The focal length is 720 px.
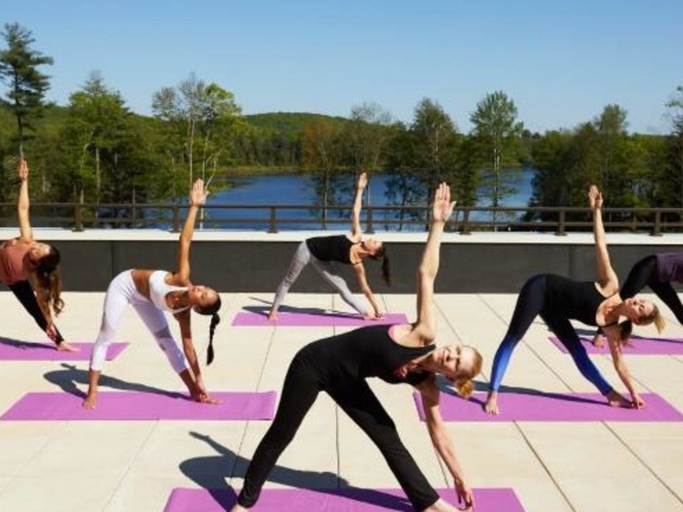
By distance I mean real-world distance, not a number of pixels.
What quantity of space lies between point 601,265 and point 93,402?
4651 millimetres

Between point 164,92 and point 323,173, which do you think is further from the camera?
point 323,173

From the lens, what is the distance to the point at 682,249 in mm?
13154

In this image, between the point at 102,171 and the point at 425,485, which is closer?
the point at 425,485

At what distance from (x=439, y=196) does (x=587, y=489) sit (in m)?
2.45

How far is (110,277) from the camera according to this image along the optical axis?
12.8 m

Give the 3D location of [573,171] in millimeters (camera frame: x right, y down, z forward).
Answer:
(24295, -8802, 75834)

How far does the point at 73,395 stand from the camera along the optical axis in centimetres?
692

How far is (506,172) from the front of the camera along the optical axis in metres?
64.0

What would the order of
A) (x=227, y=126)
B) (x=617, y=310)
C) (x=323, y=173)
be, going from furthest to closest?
(x=323, y=173), (x=227, y=126), (x=617, y=310)

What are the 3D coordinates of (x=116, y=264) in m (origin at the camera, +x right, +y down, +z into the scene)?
(-3.94, 0.15, 12.69)

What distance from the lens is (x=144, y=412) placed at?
6455 mm

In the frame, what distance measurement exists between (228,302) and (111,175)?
49877 mm

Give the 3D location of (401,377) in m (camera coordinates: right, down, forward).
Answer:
(0.33, 0.68, 4.02)

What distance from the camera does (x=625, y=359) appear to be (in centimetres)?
854

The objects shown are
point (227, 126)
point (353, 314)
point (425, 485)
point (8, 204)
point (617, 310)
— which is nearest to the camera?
point (425, 485)

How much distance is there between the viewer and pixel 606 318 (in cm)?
625

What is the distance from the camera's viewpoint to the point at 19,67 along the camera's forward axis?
5173 centimetres

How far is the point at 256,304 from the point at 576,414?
248 inches

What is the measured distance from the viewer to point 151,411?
255 inches

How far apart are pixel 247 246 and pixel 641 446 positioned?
8194 mm

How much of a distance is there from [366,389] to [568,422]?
112 inches

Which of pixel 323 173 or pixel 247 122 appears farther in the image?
pixel 323 173
